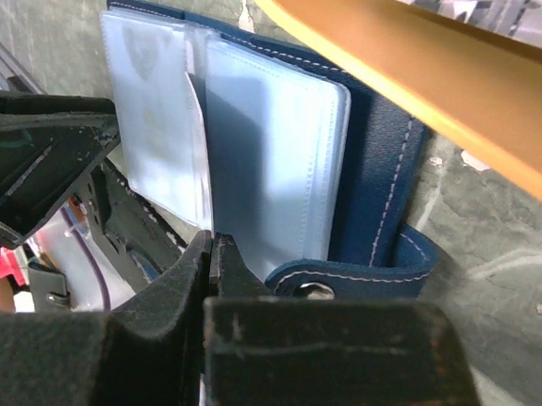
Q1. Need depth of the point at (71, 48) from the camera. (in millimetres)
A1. 256 mm

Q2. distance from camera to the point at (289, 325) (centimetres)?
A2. 3.3 cm

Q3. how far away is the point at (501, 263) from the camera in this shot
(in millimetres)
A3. 103 mm

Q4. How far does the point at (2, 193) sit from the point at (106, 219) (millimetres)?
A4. 136 mm

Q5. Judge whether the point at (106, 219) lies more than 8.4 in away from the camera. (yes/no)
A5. yes

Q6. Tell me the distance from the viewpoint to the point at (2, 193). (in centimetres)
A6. 19.0 cm

